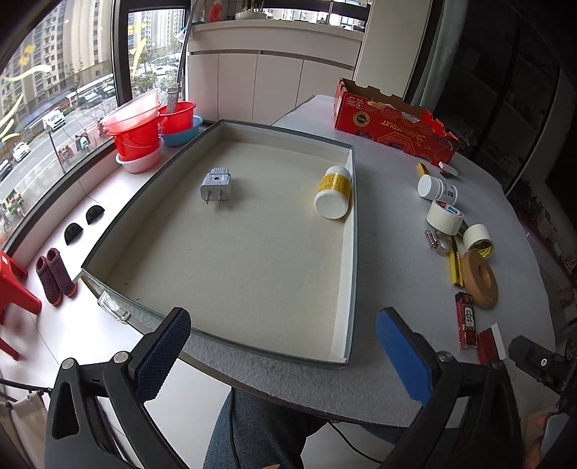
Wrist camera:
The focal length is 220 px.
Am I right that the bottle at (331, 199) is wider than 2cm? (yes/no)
Yes
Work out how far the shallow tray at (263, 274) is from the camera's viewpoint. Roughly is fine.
~18cm
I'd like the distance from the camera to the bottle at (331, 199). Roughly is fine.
~21cm
